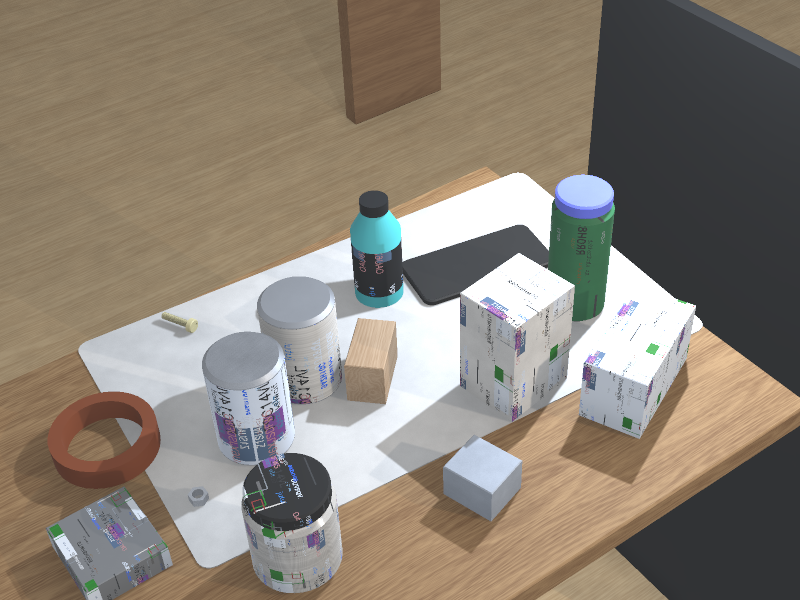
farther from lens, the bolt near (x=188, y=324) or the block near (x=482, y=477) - the bolt
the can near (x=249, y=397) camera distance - 1.024 m
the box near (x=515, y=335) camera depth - 1.041 m
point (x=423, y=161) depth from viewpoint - 2.831 m
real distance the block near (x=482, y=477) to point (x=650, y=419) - 0.195 m
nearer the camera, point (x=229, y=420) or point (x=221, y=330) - point (x=229, y=420)
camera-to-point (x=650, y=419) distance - 1.111 m
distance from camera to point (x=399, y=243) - 1.210 m
